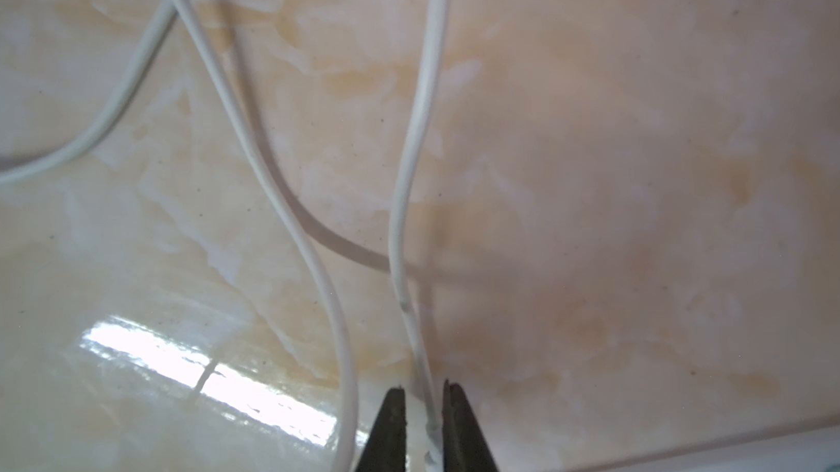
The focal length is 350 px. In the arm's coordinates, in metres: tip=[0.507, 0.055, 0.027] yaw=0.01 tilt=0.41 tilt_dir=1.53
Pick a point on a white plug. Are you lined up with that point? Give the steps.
White plug: pixel (434, 470)
Spot straight below the gripper: (423, 389)
Offset right in the image ≈ 0.004 m
Offset up in the image ≈ -0.024 m
Image right, in the arm's axes = (cos(yaw), sin(yaw)) = (cos(0.01), sin(0.01)) = (1.000, 0.010)
Image up, in the arm's axes = (-sin(yaw), cos(yaw)) = (-0.010, 1.000)
Move = offset right · image right + offset up · image up = 0.004 · (1.000, 0.010) + (-0.024) · (-0.010, 1.000) = (0.004, -0.024) m
Target = tip + move = (0.507, 0.055) + (0.004, -0.024) = (0.511, 0.031) m
Length of the move = √(0.004² + (-0.024)²) = 0.024 m
Lined up (within 0.02 m)? 0.024 ≥ 0.02, so no
